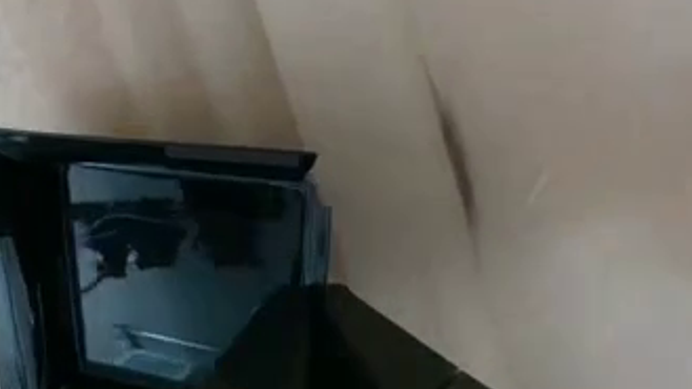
real distance pixel (440, 223) to pixel (390, 253):
0.4 in
pixel (440, 223) depth estimate:
4.2 in
pixel (533, 34) to pixel (583, 282) dist:
1.5 in
lens-to-pixel (583, 282) distance:
4.2 in
pixel (568, 22) depth value:
3.7 in
line length pixel (512, 1) to pixel (28, 95):
3.1 in
